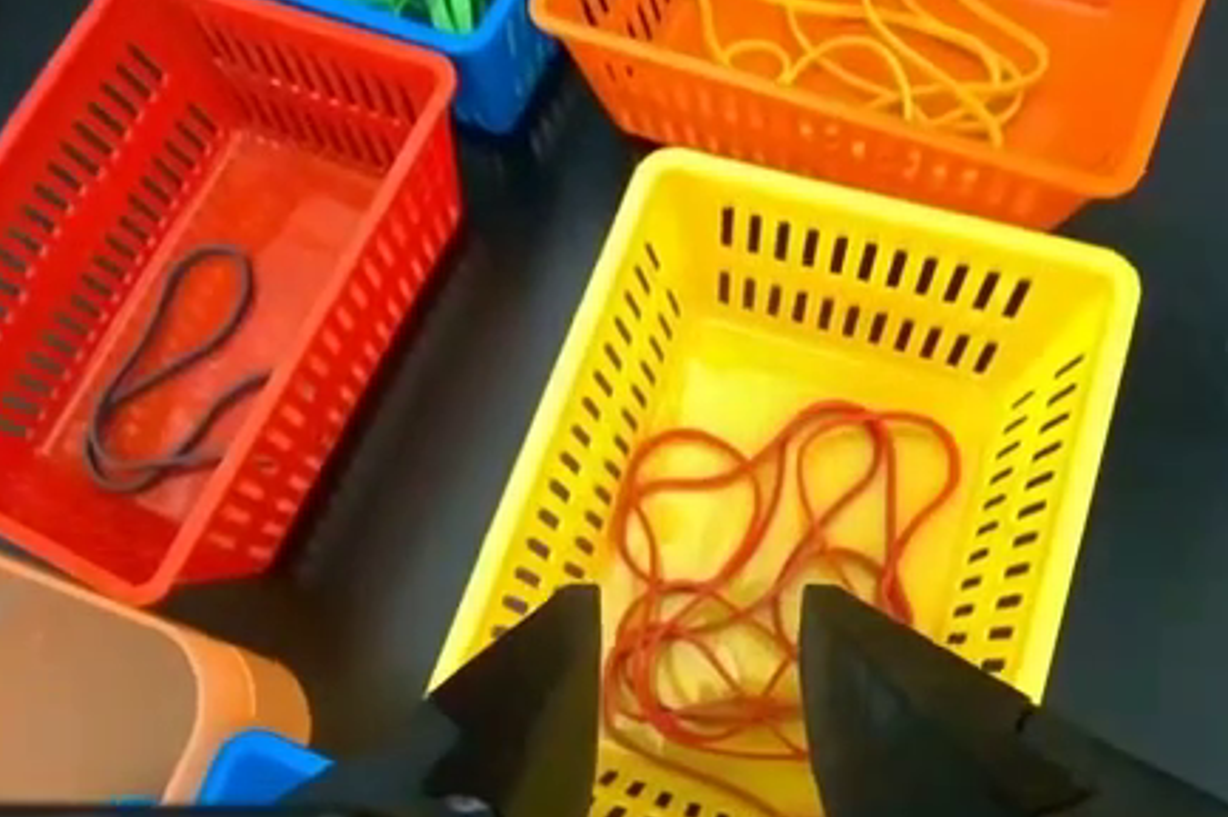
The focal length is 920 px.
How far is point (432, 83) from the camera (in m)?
0.24
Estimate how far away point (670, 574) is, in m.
0.24
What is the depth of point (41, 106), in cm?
24.8
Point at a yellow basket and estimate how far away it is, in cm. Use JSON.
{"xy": [789, 293], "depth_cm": 24.1}
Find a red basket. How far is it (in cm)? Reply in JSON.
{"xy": [228, 123], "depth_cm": 29.8}
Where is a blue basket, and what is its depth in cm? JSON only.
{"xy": [506, 52], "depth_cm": 25.2}
